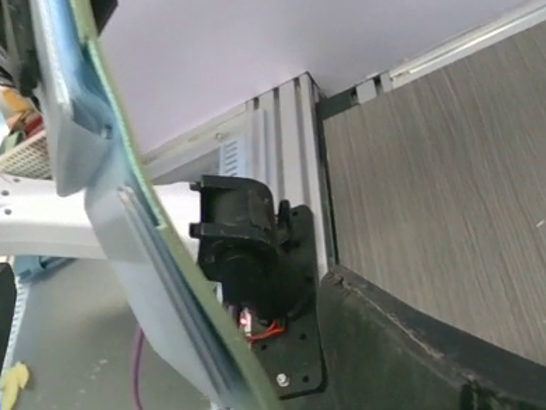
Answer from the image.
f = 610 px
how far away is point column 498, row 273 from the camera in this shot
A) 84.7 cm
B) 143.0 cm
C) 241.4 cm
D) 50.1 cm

D

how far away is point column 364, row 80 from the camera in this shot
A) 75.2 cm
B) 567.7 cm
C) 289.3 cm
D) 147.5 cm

A

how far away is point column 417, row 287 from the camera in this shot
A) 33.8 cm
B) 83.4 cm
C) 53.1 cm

C

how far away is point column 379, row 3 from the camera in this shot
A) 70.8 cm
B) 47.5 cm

A

